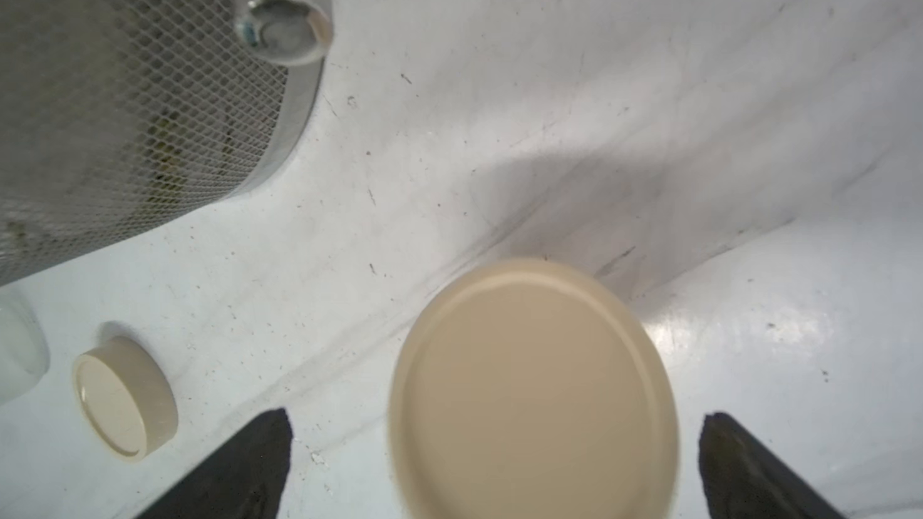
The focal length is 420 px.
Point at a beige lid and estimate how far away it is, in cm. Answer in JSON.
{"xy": [129, 407], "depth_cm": 28.5}
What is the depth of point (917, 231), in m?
0.114
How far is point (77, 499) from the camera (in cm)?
42.1
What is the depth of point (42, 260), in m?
0.140
